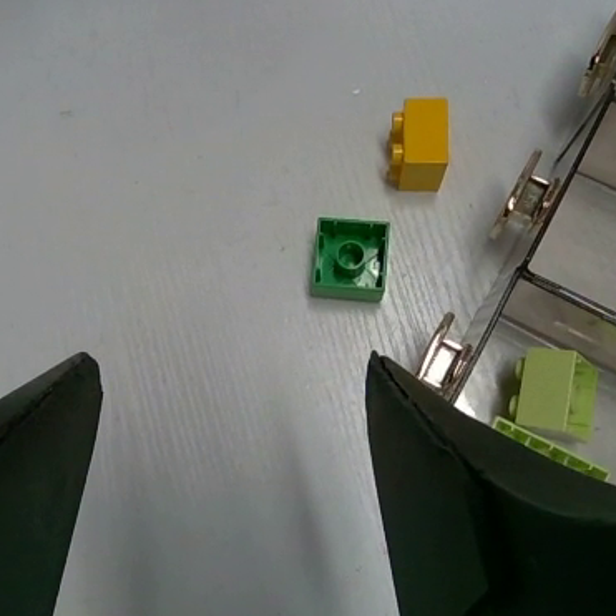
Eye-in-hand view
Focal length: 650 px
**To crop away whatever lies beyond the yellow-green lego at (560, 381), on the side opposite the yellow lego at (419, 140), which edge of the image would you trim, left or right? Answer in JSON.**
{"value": "right"}

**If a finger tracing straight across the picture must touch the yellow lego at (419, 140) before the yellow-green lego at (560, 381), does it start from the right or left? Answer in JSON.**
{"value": "left"}

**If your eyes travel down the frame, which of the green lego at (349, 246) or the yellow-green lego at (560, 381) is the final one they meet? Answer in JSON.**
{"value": "the yellow-green lego"}

